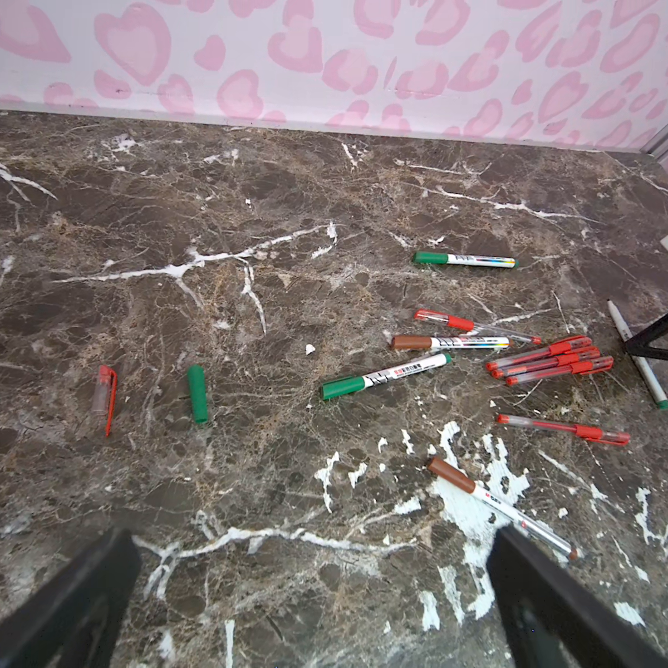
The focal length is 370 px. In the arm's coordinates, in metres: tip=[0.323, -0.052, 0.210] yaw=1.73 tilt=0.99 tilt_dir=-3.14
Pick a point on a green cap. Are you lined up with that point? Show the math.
Green cap: at (347, 386)
Going straight down, the gripper lands at: (239, 555)
Gap right in the image ≈ 0.083 m
Gap up in the image ≈ 0.121 m
Image right, in the arm's axes = (cos(yaw), sin(yaw)) = (cos(1.73), sin(1.73)) = (-0.159, 0.987)
Image up, in the arm's axes = (-sin(yaw), cos(yaw)) = (-0.987, -0.159)
Move = gap right × image right + gap up × image up = 0.083 × (-0.159, 0.987) + 0.121 × (-0.987, -0.159) = (-0.133, 0.063) m
Goal = tip + move = (0.323, -0.052) + (-0.133, 0.063) = (0.190, 0.011) m
Distance to move = √((-0.133)² + 0.063²) = 0.147 m
Lined up (within 0.02 m)? 0.147 ≥ 0.02, so no
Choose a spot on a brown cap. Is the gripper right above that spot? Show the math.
Brown cap: at (436, 465)
Going straight down, the gripper lands at: (239, 555)
Gap right in the image ≈ 0.161 m
Gap up in the image ≈ 0.060 m
Image right, in the arm's axes = (cos(yaw), sin(yaw)) = (cos(1.73), sin(1.73)) = (-0.159, 0.987)
Image up, in the arm's axes = (-sin(yaw), cos(yaw)) = (-0.987, -0.159)
Move = gap right × image right + gap up × image up = 0.161 × (-0.159, 0.987) + 0.060 × (-0.987, -0.159) = (-0.085, 0.149) m
Goal = tip + move = (0.323, -0.052) + (-0.085, 0.149) = (0.238, 0.097) m
Distance to move = √((-0.085)² + 0.149²) = 0.172 m
Lined up (within 0.02 m)? 0.172 ≥ 0.02, so no
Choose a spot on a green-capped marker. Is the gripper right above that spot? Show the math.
Green-capped marker: at (198, 397)
Going straight down, the gripper lands at: (239, 555)
Gap right in the image ≈ -0.041 m
Gap up in the image ≈ 0.102 m
Image right, in the arm's axes = (cos(yaw), sin(yaw)) = (cos(1.73), sin(1.73)) = (-0.159, 0.987)
Image up, in the arm's axes = (-sin(yaw), cos(yaw)) = (-0.987, -0.159)
Move = gap right × image right + gap up × image up = -0.041 × (-0.159, 0.987) + 0.102 × (-0.987, -0.159) = (-0.094, -0.057) m
Goal = tip + move = (0.323, -0.052) + (-0.094, -0.057) = (0.229, -0.109) m
Distance to move = √((-0.094)² + (-0.057)²) = 0.110 m
Lined up (within 0.02 m)? 0.110 ≥ 0.02, so no
